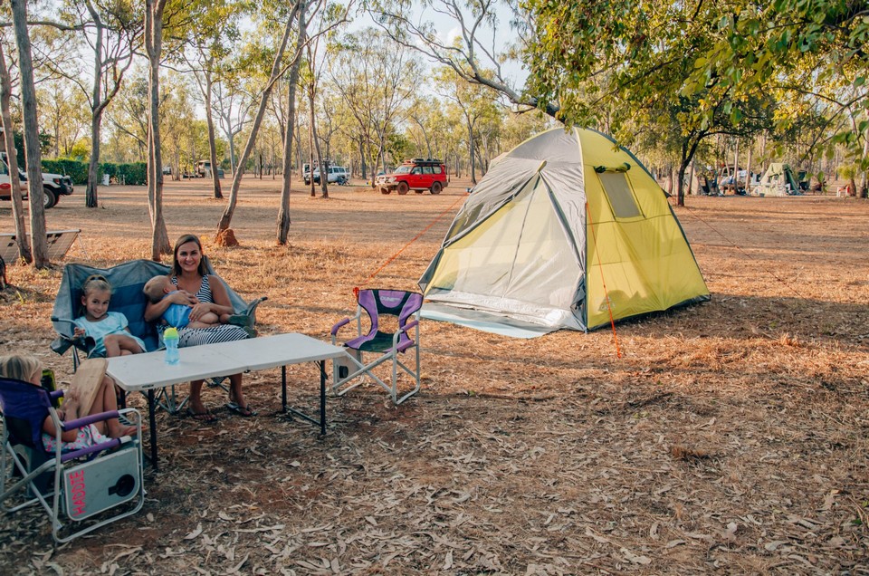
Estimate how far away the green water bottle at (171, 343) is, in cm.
359.6
